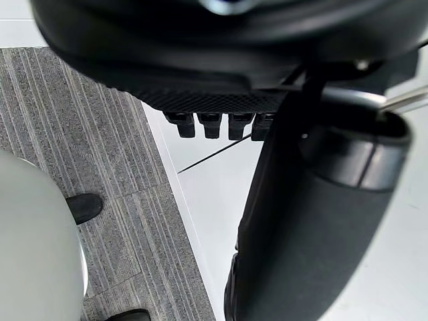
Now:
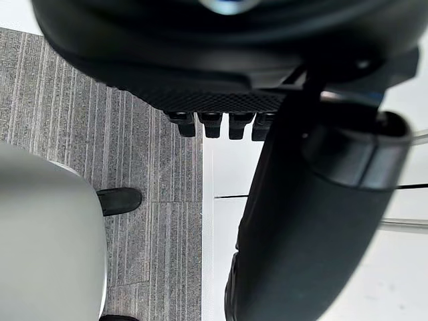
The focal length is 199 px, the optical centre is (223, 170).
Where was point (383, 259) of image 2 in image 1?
hidden
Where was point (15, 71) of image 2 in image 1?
out of view
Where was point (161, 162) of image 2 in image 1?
[109, 154]
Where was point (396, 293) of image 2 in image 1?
hidden
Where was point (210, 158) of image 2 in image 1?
[160, 134]
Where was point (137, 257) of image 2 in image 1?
[121, 255]
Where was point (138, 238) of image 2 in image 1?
[114, 237]
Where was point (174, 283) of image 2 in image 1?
[167, 265]
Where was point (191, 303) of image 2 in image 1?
[190, 275]
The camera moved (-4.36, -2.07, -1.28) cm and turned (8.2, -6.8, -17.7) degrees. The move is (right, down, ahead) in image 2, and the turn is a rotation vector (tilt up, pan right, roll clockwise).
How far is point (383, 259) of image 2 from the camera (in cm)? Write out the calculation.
Match in image 1: hidden, so can't triangulate
Depth ≈ 17.8 cm
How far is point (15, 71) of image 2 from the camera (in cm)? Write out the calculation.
Match in image 1: out of view, so can't triangulate
Depth ≈ 49.1 cm
